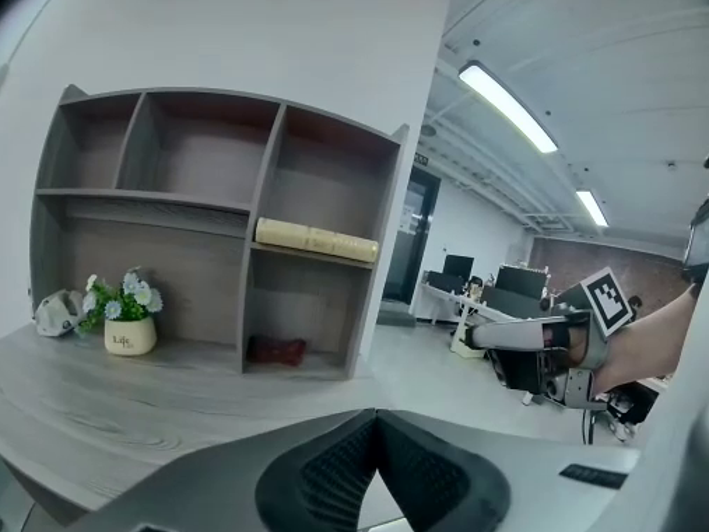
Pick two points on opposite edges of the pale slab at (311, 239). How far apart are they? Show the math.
Physical size ≈ 22.9 cm
Edge pixels: (255, 229), (376, 252)
Apparent size = √((376 - 255)² + (252 - 229)²) = 123 px
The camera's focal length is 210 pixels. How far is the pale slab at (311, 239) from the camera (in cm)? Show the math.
Distance from the camera = focal length · physical size / apparent size = 210 · 22.9 / 123 = 39.1 cm
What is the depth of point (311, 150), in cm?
45.8
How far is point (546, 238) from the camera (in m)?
4.541
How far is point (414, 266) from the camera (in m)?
3.891
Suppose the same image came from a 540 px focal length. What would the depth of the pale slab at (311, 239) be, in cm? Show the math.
Distance from the camera = focal length · physical size / apparent size = 540 · 22.9 / 123 = 100.5 cm
